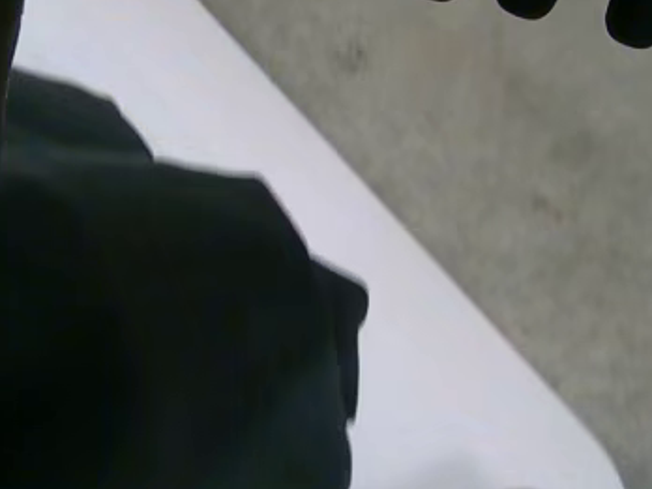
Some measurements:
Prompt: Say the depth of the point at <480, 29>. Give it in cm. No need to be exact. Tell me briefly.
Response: Estimated at 58 cm.

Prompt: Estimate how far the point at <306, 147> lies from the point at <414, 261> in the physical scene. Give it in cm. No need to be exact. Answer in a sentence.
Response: It comes to 13 cm.

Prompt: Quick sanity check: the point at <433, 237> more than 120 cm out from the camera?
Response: no

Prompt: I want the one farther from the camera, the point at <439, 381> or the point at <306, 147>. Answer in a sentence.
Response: The point at <306, 147> is further away.

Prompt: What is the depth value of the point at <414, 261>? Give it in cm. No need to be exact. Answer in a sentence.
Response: The point at <414, 261> sits about 62 cm away.

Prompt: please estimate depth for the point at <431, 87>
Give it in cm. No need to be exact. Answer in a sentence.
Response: The point at <431, 87> sits about 61 cm away.

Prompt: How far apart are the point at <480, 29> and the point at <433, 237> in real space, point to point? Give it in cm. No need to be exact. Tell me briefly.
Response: 19 cm or so.

